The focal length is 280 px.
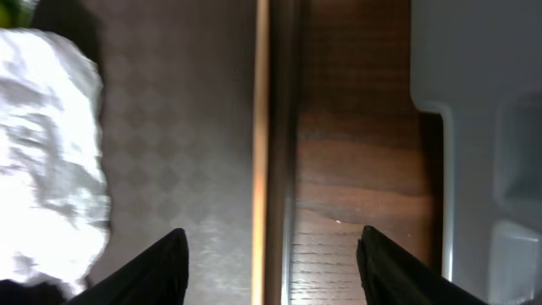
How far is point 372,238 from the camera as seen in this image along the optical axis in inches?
3.34

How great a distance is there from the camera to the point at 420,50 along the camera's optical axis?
140 mm

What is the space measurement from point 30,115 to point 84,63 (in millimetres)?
35

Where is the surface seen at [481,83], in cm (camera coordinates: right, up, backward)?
(10.9, 3.5, -13.9)

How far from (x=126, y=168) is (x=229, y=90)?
0.07 m

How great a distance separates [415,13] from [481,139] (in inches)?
2.90

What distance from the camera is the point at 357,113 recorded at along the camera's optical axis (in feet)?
0.48

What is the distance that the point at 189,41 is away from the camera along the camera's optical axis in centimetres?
14.6

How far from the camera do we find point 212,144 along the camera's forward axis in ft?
0.50

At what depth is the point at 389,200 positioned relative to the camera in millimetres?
150

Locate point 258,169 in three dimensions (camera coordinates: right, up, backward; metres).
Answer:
(-0.005, -0.010, -0.150)

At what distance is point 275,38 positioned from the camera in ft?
0.47

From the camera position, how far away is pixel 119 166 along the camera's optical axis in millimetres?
156

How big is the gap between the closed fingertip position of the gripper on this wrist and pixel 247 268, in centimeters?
7.2

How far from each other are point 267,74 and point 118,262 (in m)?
0.14

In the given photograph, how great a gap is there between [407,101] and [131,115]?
150 millimetres

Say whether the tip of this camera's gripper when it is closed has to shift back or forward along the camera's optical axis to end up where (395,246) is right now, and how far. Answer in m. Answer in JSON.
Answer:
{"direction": "back", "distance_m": 0.017}

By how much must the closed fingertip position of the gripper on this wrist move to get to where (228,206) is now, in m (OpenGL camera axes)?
(-0.022, 0.004, -0.060)

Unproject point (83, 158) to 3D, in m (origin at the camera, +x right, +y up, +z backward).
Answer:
(-0.102, -0.004, -0.151)

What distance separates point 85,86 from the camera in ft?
0.46

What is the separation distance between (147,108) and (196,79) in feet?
0.10

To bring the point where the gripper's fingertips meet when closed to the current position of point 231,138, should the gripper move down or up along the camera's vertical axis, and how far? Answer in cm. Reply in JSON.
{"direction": "up", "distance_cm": 4.2}
